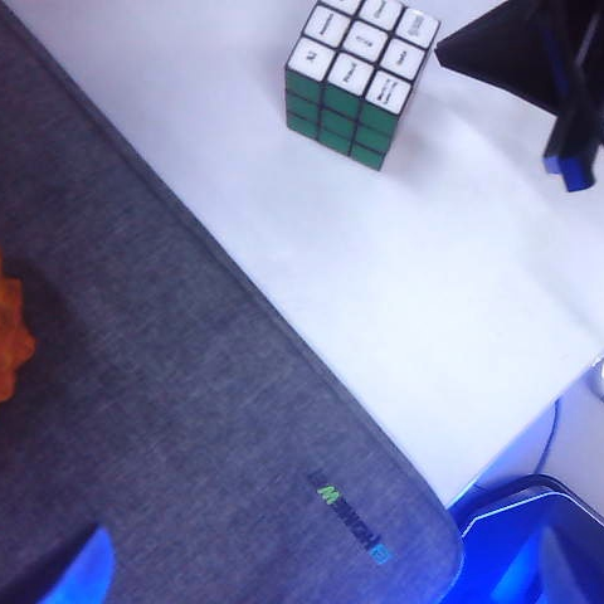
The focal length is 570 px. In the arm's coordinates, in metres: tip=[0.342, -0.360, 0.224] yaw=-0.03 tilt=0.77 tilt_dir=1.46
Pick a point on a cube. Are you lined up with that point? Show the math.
Cube: at (360, 53)
Going straight down, the gripper lands at: (326, 483)
Error right in the image ≈ 0.007 m
Error up in the image ≈ 0.192 m
Image right, in the arm's axes = (cos(yaw), sin(yaw)) = (cos(-0.03), sin(-0.03)) = (1.000, -0.030)
Image up, in the arm's axes = (-sin(yaw), cos(yaw)) = (0.030, 1.000)
Move = error right × image right + error up × image up = 0.007 × (1.000, -0.030) + 0.192 × (0.030, 1.000) = (0.013, 0.192) m
Target = tip + move = (0.342, -0.360) + (0.013, 0.192) = (0.355, -0.168) m
Distance to move = √(0.013² + 0.192²) = 0.192 m
Lined up (within 0.02 m)? 0.192 ≥ 0.02, so no
